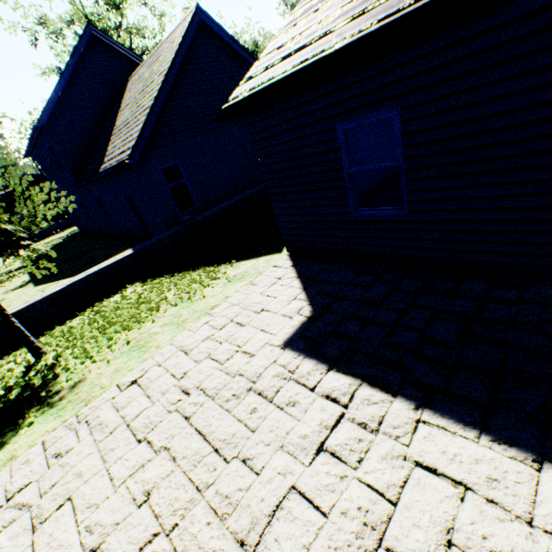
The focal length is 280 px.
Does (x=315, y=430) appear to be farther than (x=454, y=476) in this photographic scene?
Yes

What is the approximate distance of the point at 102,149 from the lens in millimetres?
14570

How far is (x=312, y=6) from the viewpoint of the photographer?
4.57 metres

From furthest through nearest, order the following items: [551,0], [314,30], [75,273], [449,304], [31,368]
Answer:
[75,273] > [31,368] > [314,30] > [449,304] > [551,0]

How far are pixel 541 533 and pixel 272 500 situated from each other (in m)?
1.94

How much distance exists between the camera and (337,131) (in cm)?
458

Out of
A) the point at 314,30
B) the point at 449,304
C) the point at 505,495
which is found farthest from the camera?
the point at 314,30

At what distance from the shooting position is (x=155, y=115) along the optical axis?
10430mm

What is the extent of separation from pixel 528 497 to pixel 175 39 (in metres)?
16.0

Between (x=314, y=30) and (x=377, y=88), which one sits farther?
(x=314, y=30)

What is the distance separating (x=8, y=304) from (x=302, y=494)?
545 inches

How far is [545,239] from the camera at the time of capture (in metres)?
3.54

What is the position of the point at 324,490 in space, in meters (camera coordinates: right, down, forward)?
(0.43, 1.88, 2.43)

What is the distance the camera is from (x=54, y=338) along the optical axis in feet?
22.2

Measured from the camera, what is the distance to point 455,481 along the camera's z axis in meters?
2.21

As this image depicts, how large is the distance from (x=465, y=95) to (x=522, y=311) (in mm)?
2732

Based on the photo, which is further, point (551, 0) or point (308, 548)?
point (551, 0)

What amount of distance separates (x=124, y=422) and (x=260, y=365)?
200cm

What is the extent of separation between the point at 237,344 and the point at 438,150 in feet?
13.5

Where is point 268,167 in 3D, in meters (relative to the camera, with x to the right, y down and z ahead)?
(-0.16, -2.37, 6.04)

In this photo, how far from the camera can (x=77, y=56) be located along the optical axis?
1625cm

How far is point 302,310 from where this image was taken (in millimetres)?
4812

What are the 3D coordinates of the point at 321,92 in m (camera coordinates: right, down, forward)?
(0.73, -2.95, 4.44)
